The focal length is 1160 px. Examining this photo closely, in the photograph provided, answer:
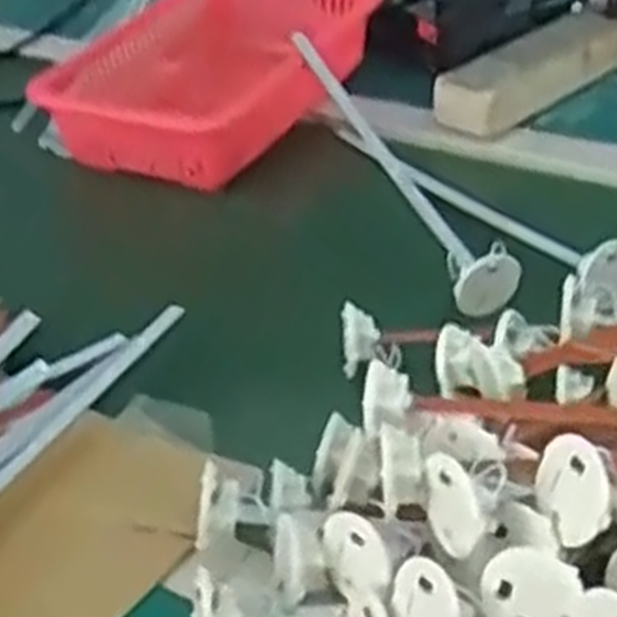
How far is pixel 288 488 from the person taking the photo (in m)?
0.499

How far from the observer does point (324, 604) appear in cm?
45.8

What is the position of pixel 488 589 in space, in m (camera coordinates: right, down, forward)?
(0.063, 0.098, 0.399)

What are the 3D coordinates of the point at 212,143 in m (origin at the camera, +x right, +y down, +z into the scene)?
(-0.065, -0.112, 0.801)

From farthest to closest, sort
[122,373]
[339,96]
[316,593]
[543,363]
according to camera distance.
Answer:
[339,96] > [122,373] > [543,363] > [316,593]

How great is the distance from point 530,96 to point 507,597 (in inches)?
21.49

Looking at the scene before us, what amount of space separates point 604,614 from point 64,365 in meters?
0.361

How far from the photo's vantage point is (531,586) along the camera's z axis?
15.33 inches

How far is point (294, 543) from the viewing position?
0.460 metres

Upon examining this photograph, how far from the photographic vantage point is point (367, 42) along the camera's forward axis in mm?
953

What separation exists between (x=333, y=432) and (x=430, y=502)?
9.8cm

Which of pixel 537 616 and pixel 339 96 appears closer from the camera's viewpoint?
pixel 537 616

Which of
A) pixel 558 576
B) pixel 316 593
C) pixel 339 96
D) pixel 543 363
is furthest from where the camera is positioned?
pixel 339 96

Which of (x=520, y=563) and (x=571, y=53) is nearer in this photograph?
(x=520, y=563)

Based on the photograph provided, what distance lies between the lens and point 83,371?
629 mm

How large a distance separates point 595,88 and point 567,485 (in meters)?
0.561

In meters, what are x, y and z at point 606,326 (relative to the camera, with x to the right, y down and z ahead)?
(0.146, 0.009, 0.569)

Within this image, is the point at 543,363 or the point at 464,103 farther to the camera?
the point at 464,103

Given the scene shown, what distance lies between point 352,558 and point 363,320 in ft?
0.607

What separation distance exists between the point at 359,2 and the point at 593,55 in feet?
0.610

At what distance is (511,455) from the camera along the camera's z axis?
17.60 inches

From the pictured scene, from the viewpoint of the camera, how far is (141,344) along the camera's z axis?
0.642 m

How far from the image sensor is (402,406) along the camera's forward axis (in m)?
0.489
